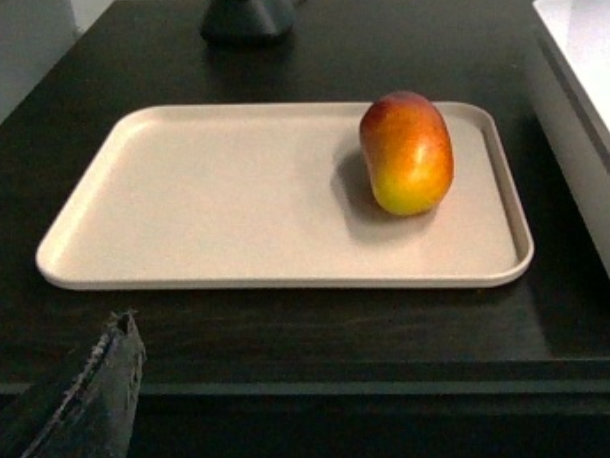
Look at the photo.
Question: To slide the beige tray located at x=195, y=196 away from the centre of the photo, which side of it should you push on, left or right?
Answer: right

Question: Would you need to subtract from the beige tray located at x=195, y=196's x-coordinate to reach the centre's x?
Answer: no

